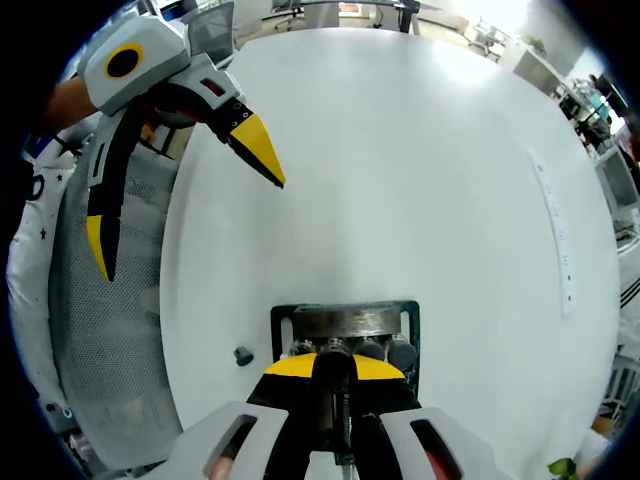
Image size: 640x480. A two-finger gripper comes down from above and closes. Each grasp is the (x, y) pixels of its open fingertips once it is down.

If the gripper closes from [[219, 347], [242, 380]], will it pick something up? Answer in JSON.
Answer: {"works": false, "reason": "misses"}

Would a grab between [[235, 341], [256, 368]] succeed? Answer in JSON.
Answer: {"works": true}

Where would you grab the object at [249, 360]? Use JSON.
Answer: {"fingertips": [[234, 337], [257, 372]]}

